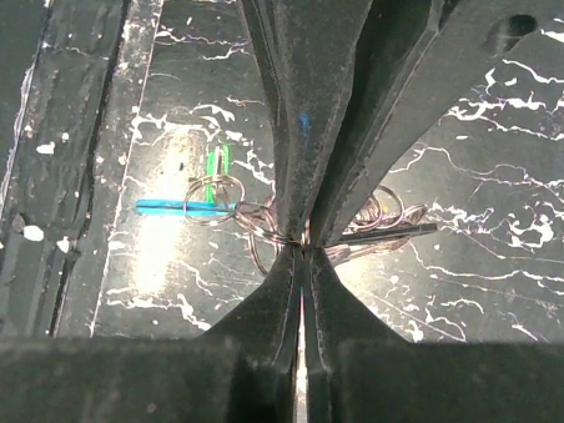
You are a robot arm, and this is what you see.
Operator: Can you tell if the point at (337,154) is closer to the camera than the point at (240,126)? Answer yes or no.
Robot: Yes
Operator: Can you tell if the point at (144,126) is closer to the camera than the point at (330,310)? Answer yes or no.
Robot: No
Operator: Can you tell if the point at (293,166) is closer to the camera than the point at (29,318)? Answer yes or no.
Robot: Yes
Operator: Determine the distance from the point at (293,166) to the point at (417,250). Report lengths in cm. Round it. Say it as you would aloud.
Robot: Thirty-six centimetres
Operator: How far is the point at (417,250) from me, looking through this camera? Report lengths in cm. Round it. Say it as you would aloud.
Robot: Forty-four centimetres
